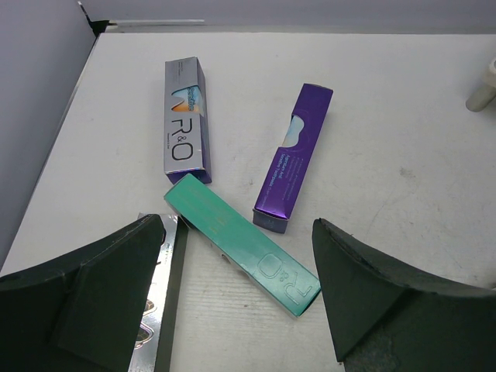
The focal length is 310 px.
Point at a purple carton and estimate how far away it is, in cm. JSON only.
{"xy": [281, 186], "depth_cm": 32.8}
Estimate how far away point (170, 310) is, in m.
0.306
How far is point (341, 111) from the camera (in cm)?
42.7
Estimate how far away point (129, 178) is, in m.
0.401
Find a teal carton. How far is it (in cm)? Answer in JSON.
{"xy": [274, 270], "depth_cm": 28.9}
